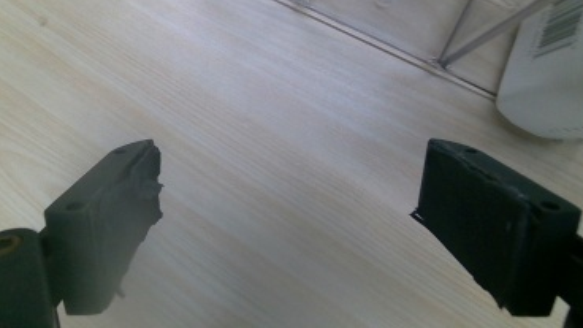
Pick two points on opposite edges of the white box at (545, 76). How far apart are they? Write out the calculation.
Real size ≈ 5.6 cm
Edges: (545, 8), (545, 137)
Apparent size = 137 - 8 = 129 px
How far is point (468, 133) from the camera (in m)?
0.170
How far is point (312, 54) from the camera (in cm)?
18.2
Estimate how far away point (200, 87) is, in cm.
18.9
